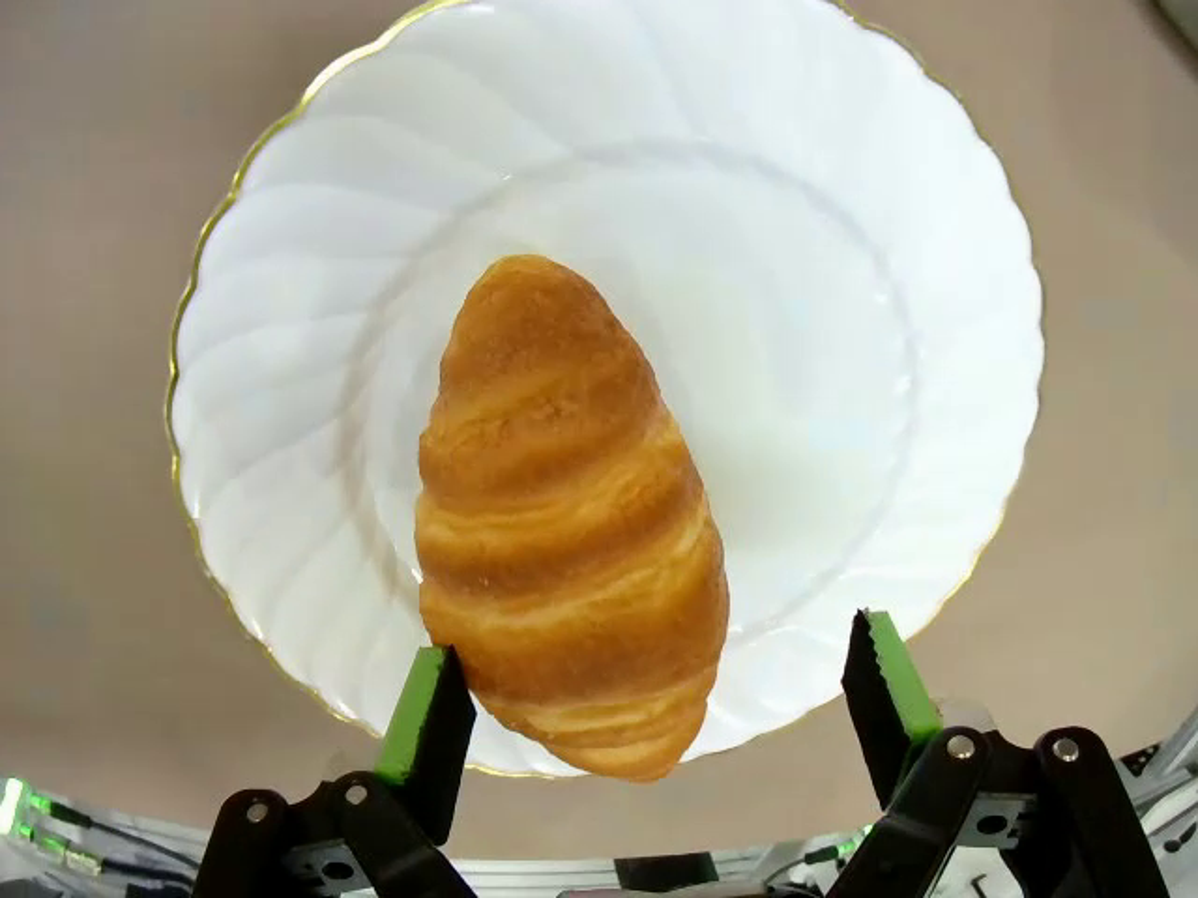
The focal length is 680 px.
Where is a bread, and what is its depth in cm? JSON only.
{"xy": [571, 552], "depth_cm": 12.5}
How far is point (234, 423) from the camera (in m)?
0.132
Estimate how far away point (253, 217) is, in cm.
11.2
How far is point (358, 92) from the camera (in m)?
0.104
